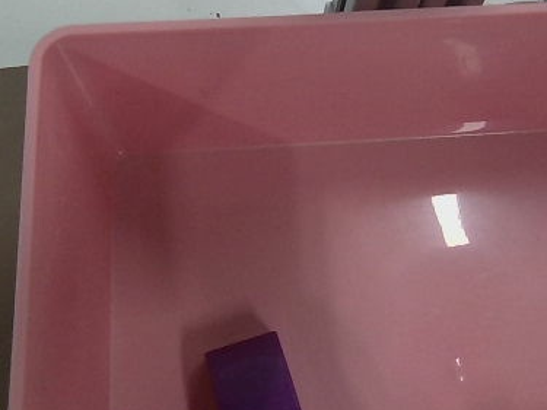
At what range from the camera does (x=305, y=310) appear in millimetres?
309

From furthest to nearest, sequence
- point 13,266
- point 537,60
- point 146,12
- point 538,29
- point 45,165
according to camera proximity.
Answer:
point 146,12 > point 13,266 > point 537,60 > point 538,29 > point 45,165

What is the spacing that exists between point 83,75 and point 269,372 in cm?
13.6

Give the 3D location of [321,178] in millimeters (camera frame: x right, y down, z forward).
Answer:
(23, -13, 327)

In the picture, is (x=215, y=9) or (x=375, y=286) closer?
(x=375, y=286)

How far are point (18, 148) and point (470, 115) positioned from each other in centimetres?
21.7

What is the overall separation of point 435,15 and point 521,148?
122 millimetres

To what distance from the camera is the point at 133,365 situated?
0.981ft

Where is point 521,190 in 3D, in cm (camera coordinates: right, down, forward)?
(12.0, -0.7, 32.9)

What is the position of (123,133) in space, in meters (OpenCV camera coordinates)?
(-0.068, -0.032, 0.303)

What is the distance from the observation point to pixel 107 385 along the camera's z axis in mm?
292

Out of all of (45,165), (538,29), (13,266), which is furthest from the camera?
(13,266)

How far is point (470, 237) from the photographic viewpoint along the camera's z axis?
1.055ft

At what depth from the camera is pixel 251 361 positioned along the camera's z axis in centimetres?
27.6

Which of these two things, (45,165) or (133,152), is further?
(133,152)

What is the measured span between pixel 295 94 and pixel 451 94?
0.070 metres

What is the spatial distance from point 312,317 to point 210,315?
4.5 cm

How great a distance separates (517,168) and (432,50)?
101mm

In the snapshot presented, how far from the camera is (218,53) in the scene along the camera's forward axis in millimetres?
250

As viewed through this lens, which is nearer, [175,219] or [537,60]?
[537,60]

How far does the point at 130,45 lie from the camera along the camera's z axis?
0.241m

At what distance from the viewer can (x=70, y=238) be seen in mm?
250

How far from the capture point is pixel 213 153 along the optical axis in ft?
1.074
